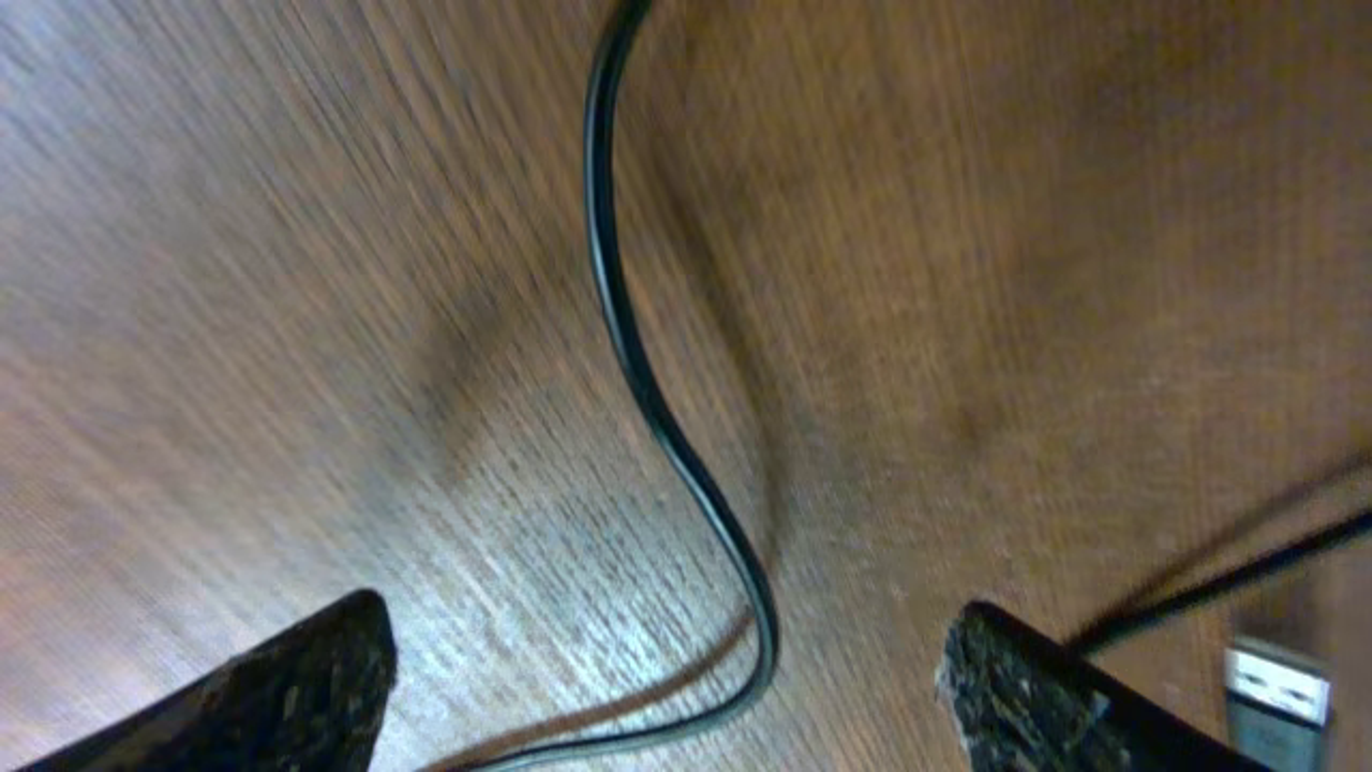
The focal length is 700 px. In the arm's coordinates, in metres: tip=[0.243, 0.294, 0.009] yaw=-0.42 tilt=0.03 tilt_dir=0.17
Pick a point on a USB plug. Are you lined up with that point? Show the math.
USB plug: at (1283, 685)
Spot straight below the gripper: (678, 540)
Gap right in the image ≈ 0.115 m
Gap up in the image ≈ -0.035 m
Image right, in the arm's axes = (cos(yaw), sin(yaw)) = (cos(-0.42), sin(-0.42)) = (0.913, -0.408)
Image up, in the arm's axes = (-sin(yaw), cos(yaw)) = (0.408, 0.913)
Move = gap right × image right + gap up × image up = 0.115 × (0.913, -0.408) + (-0.035) × (0.408, 0.913) = (0.091, -0.079) m
New position = tip + move = (0.243, 0.294) + (0.091, -0.079) = (0.334, 0.215) m
Distance to move = √(0.091² + (-0.079)²) = 0.121 m
Lined up (within 0.02 m)? 0.121 ≥ 0.02, so no
